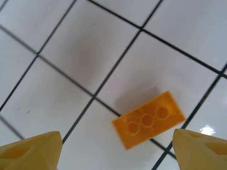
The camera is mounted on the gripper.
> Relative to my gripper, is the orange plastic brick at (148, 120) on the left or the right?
right
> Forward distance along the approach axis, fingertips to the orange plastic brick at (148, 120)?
3.8 cm
